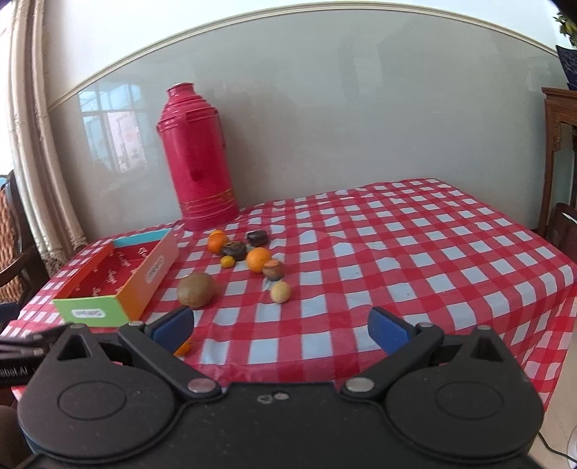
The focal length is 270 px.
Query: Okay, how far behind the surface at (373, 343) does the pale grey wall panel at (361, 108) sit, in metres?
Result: 0.390 m
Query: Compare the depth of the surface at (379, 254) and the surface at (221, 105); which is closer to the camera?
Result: the surface at (379, 254)
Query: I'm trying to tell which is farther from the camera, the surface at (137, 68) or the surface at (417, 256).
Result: the surface at (137, 68)
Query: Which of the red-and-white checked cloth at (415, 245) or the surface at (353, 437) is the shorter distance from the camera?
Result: the surface at (353, 437)
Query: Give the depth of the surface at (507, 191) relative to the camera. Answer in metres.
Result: 0.693 m
